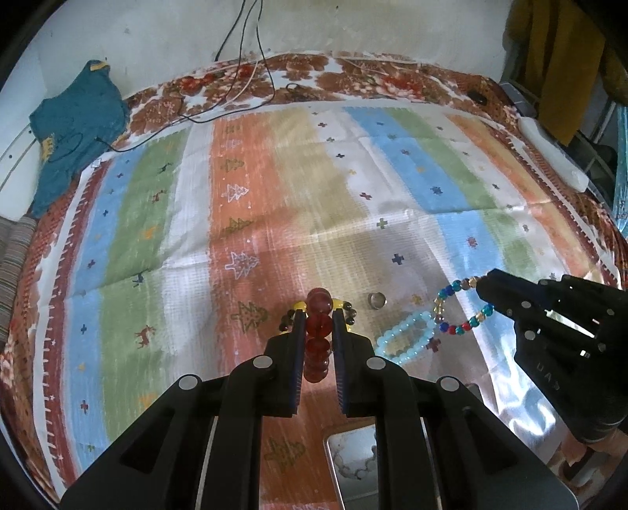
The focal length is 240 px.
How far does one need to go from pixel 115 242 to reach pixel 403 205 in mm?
462

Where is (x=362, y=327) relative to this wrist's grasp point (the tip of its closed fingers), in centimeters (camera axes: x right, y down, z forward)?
(4.9, 4.0, 12.4)

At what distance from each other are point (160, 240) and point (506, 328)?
1.649 feet

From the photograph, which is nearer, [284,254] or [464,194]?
[284,254]

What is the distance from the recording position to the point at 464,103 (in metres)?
0.643

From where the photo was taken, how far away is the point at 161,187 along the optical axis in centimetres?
35.0

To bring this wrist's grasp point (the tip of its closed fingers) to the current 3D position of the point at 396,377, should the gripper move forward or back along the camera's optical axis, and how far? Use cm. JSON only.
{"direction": "back", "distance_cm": 6.4}

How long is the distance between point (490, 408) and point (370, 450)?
0.149 meters

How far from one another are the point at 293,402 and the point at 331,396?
17.9 centimetres

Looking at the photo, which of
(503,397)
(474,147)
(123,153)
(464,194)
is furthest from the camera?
(474,147)

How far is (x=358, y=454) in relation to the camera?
175 mm

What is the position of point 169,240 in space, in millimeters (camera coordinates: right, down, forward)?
(-210, -26, 294)

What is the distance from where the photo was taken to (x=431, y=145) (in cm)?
46.0

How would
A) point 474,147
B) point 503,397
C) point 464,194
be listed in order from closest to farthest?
point 503,397 → point 464,194 → point 474,147

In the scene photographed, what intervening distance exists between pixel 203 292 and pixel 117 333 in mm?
141

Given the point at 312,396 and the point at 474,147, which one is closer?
the point at 312,396

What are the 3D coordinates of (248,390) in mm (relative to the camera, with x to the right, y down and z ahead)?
(-21, 39, 62)

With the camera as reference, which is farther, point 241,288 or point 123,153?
point 123,153

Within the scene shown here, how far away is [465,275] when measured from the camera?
0.289 meters

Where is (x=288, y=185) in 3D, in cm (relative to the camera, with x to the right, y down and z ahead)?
(-4.6, -11.3, 35.9)

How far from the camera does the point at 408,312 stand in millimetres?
263

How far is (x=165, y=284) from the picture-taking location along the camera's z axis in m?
0.256

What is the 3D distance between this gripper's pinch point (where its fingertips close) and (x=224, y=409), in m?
0.082

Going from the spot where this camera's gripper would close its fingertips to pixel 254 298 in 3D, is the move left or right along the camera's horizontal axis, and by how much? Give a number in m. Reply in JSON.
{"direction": "left", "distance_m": 0.071}

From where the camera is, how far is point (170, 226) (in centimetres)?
30.7

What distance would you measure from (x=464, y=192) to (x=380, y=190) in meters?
0.180

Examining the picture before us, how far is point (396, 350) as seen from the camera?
24.0 centimetres
